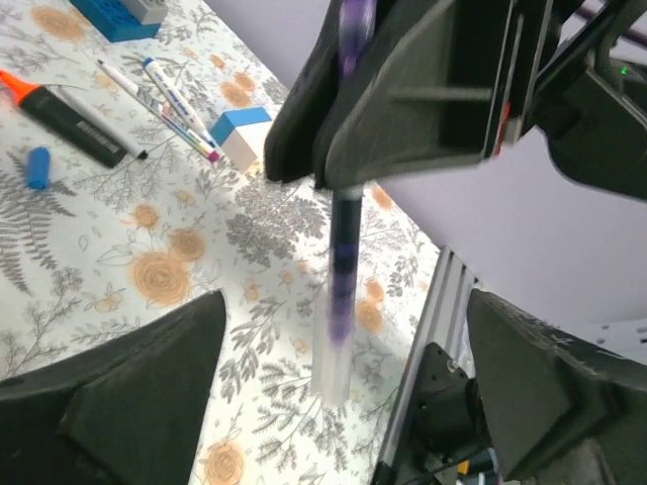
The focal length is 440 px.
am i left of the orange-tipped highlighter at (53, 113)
No

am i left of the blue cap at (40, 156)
No

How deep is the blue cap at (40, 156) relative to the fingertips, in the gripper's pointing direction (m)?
The blue cap at (40, 156) is 0.163 m ahead.

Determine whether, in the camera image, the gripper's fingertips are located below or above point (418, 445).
The gripper's fingertips appear above point (418, 445) in the camera image.

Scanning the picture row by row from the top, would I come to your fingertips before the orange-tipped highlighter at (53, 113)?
No.

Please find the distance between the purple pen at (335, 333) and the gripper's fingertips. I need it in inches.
I estimate 0.5 in.

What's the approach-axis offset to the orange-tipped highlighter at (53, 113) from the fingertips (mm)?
201 mm along the approach axis.

